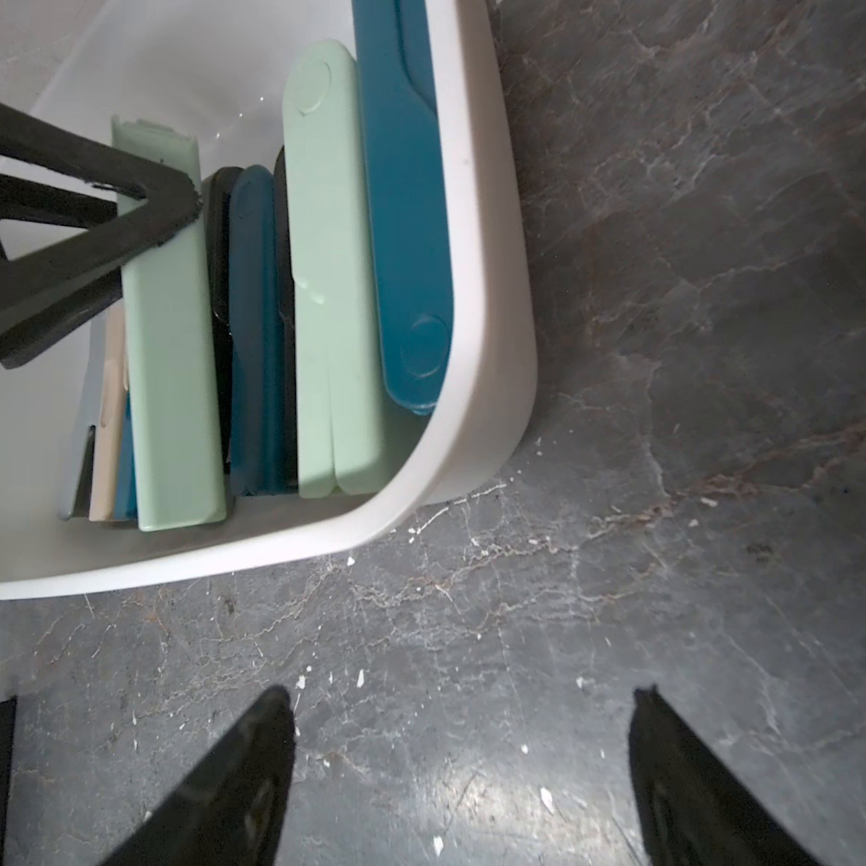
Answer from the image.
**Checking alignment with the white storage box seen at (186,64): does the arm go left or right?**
Left, as far as I can tell.

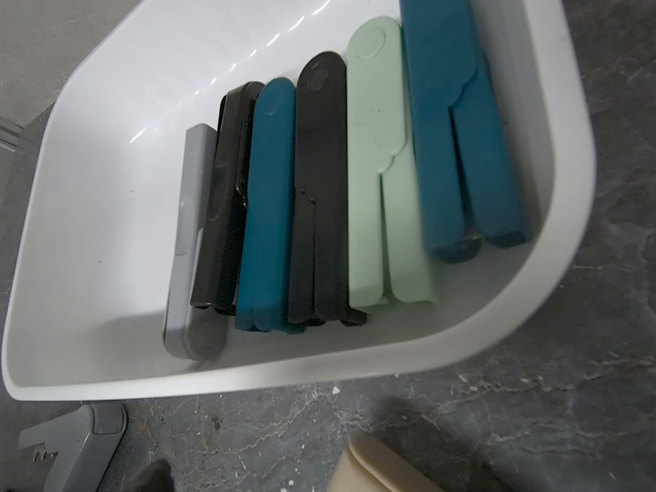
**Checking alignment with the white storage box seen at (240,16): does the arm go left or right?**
Left, as far as I can tell.

